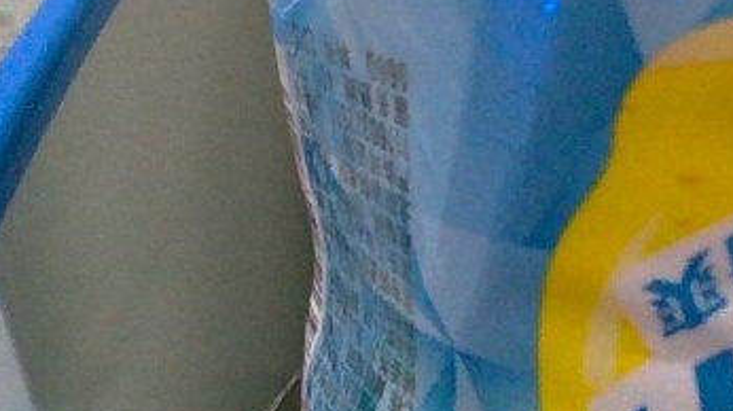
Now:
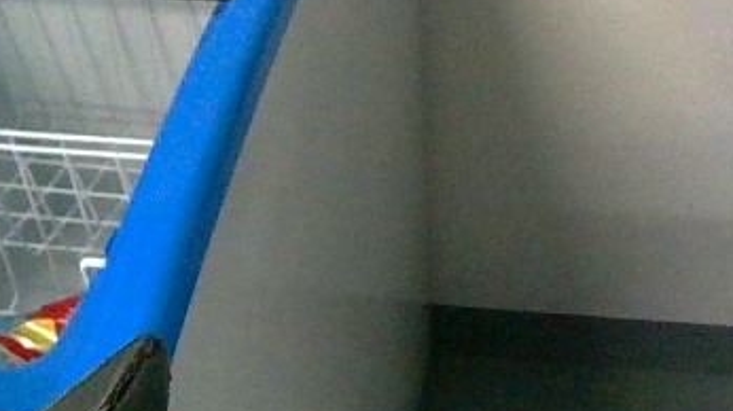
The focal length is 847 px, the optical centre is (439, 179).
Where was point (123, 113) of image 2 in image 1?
hidden
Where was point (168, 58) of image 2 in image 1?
hidden
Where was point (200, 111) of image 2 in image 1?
out of view
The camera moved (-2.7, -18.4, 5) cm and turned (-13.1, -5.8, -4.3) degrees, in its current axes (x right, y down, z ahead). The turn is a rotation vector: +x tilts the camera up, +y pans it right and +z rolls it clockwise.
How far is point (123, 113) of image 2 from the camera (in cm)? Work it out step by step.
Same point in image 1: hidden, so can't triangulate
Depth by eye ≈ 86.0 cm
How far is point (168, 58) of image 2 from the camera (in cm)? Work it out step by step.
Same point in image 1: hidden, so can't triangulate
Depth by eye ≈ 80.8 cm
